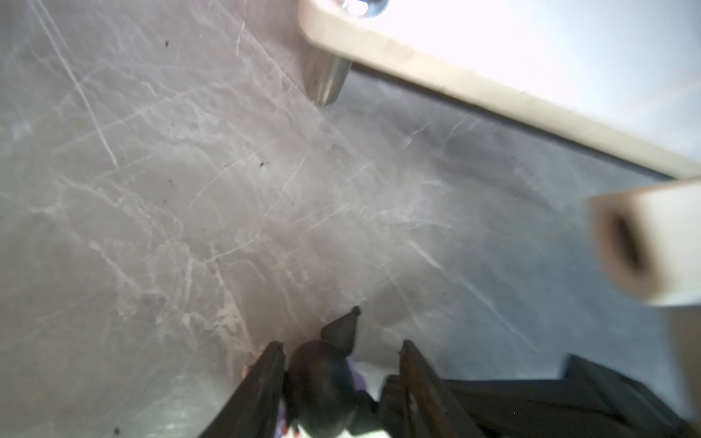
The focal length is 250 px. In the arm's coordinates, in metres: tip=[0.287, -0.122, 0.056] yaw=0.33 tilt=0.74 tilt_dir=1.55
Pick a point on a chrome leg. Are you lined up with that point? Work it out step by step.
Chrome leg: pixel (327, 67)
Going straight down, the gripper lands at: (319, 330)
Error right in the image ≈ -0.006 m, after correcting for the viewing angle (in raw pixels, the point is right of the landing spot)
Error up in the image ≈ 0.129 m
Image right, in the arm's axes = (cos(yaw), sin(yaw)) = (cos(0.33), sin(0.33)) = (0.946, 0.324)
Image up, in the arm's axes = (-sin(yaw), cos(yaw)) = (-0.324, 0.946)
Move = error right × image right + error up × image up = -0.006 × (0.946, 0.324) + 0.129 × (-0.324, 0.946) = (-0.047, 0.120) m
Goal = tip + move = (0.287, -0.122) + (-0.047, 0.120) = (0.240, -0.002) m
Distance to move = √((-0.047)² + 0.120²) = 0.129 m
Lined up (within 0.02 m)? 0.129 ≥ 0.02, so no
